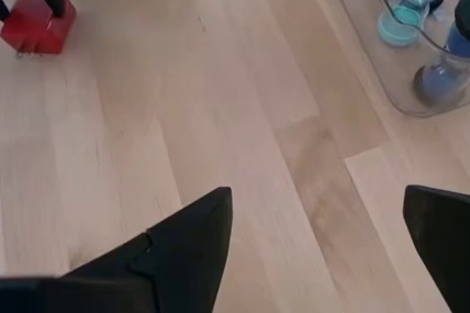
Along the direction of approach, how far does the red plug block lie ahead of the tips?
24.9 cm

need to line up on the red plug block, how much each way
left 24.9 cm; up 3.6 cm

